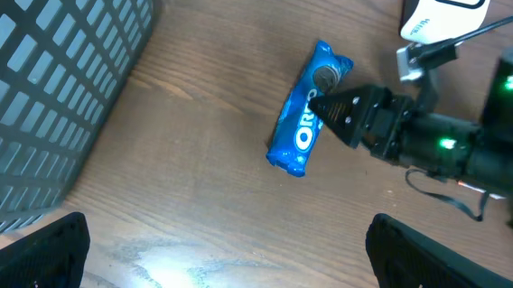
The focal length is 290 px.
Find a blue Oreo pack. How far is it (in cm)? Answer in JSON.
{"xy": [299, 125], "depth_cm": 38.1}
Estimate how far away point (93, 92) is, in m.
0.331
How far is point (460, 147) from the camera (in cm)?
25.2
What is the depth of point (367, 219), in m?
0.380
